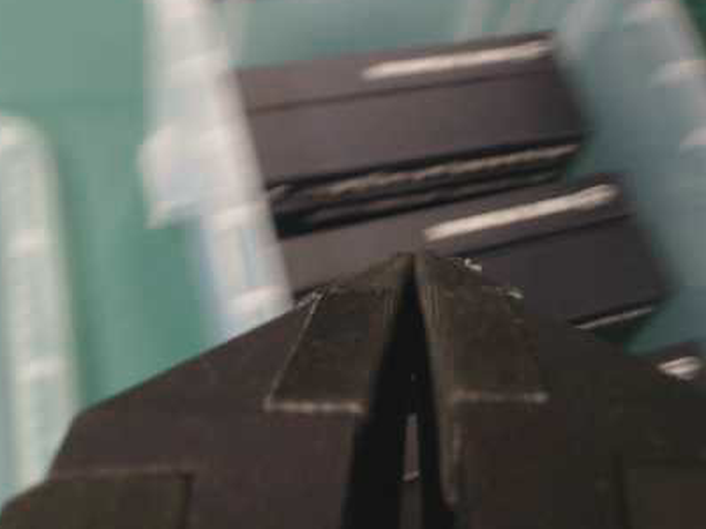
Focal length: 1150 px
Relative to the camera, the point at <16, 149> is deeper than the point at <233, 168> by 0.154 m.
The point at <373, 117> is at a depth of 0.429 m.
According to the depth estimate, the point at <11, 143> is 0.522 m from the camera.
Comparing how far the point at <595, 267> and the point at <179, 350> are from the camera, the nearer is the point at <595, 267>.
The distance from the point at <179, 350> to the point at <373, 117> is 0.142 m.
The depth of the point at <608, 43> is 0.454 m.
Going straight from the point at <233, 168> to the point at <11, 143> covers 0.194 m.
